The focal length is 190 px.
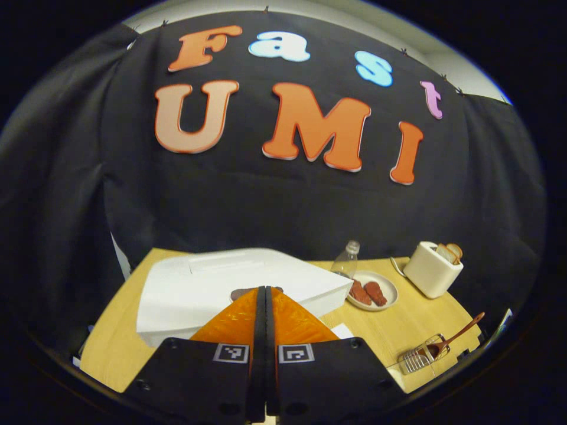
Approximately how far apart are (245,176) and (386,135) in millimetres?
546

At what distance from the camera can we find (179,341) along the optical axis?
0.056 m

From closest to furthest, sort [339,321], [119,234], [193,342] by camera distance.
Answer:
[193,342] < [339,321] < [119,234]

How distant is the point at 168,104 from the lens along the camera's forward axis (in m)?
0.464

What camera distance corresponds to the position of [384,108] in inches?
21.16

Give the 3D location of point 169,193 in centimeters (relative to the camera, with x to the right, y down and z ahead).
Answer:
(-40.8, -7.8, 58.7)

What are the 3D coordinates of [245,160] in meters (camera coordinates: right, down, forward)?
(-0.113, -0.182, 0.555)

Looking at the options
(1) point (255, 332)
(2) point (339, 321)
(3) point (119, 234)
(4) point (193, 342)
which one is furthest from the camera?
(3) point (119, 234)

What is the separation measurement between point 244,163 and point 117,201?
620 mm

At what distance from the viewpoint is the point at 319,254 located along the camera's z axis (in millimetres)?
734

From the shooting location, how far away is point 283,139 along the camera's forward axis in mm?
539

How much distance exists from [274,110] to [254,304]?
57.4cm

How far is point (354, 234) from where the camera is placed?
72.1 centimetres

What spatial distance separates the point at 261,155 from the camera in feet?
1.817

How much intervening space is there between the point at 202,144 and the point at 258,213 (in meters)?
0.322

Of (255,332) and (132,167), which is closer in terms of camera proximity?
(255,332)

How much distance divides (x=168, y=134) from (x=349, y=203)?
0.700m

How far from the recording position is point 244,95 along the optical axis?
474 millimetres

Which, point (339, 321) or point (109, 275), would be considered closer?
point (339, 321)

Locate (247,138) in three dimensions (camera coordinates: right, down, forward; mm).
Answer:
(-104, -258, 530)

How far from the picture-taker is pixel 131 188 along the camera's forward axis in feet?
1.987

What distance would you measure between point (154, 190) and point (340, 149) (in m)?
0.704

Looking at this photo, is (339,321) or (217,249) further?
(217,249)
